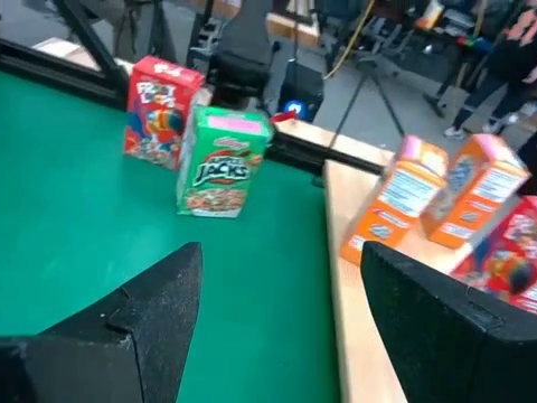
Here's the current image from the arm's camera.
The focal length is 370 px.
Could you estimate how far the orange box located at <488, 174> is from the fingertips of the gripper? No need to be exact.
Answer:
37 cm
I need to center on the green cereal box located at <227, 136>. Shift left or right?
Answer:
left
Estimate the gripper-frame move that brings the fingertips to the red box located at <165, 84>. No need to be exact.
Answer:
11 cm to the left, 3 cm up, 34 cm forward
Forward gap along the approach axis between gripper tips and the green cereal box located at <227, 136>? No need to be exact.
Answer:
26 cm
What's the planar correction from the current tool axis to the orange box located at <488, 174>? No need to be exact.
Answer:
24 cm to the right, 5 cm down
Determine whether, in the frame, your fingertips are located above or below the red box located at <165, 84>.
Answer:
below
